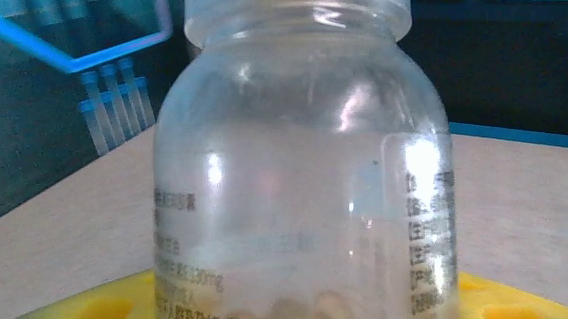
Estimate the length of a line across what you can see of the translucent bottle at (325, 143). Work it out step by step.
True size ≈ 4.7 cm
Endpoints: (155, 143), (450, 143)
Apparent size = 450 - 155 = 295 px
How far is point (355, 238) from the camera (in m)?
0.049
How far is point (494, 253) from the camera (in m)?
0.393
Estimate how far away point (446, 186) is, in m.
0.060
